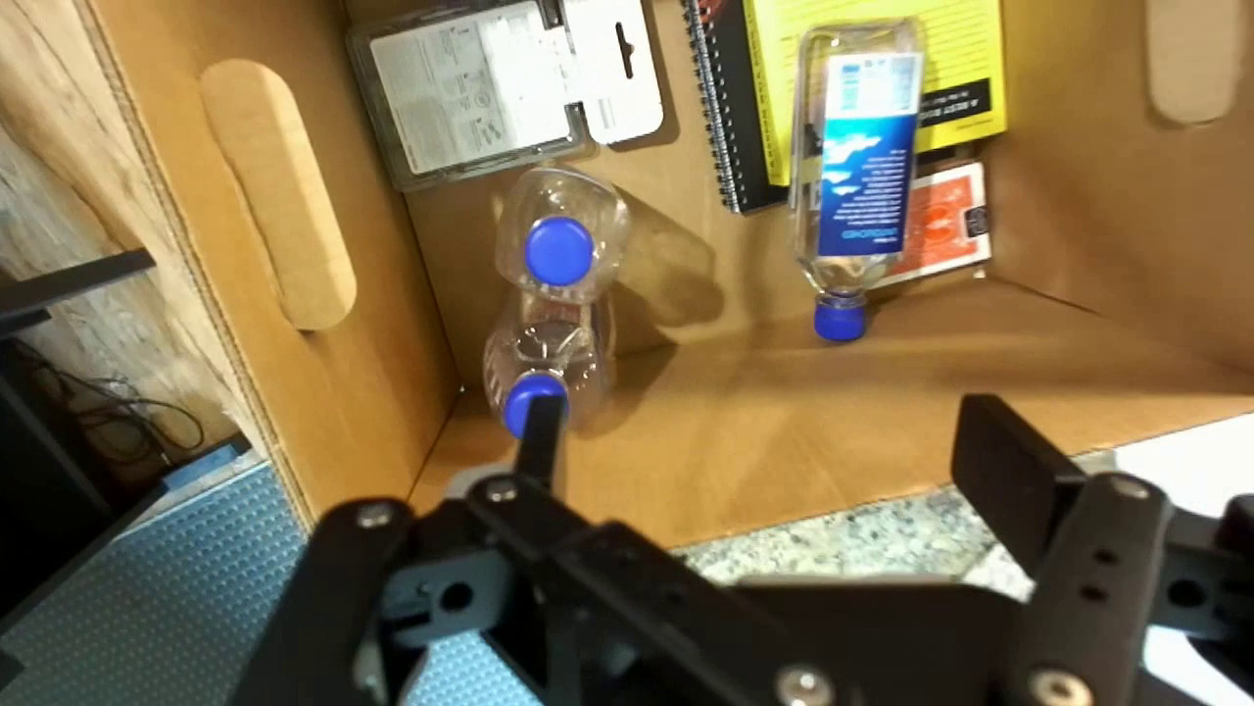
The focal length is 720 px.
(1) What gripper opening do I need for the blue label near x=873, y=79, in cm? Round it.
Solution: Somewhere near 5 centimetres.
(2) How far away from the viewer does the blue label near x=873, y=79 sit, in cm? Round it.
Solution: Looks like 37 centimetres.
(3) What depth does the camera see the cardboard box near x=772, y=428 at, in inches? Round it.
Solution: It's 14 inches away.
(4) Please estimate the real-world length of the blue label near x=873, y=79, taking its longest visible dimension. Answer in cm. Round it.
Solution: Looks like 10 centimetres.
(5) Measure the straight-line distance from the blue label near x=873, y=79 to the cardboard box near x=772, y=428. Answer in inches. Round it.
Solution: The distance is about 7 inches.
